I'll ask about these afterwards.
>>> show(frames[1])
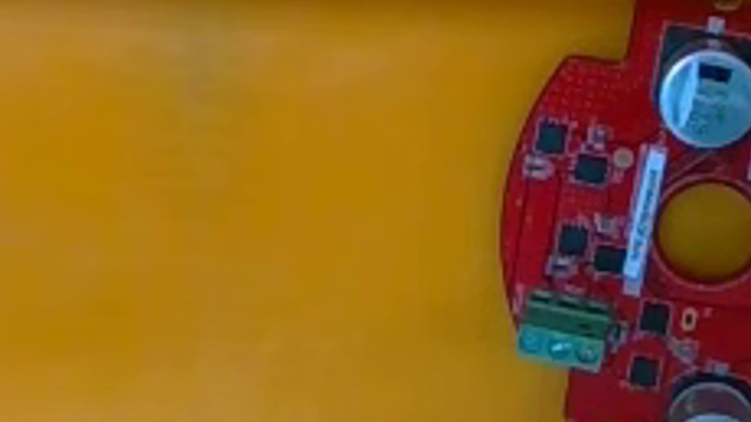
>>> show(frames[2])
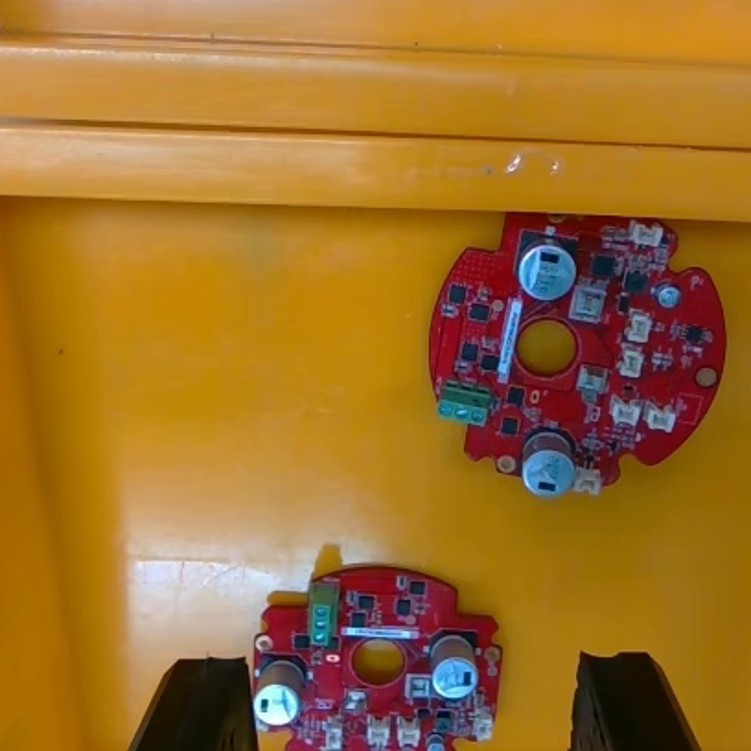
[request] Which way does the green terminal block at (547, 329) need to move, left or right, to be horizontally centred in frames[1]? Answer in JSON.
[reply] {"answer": "left"}
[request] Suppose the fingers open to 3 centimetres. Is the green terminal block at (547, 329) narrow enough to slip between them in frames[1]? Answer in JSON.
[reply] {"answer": true}
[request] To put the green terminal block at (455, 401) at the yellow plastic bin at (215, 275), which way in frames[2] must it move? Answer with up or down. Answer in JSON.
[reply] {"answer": "up"}
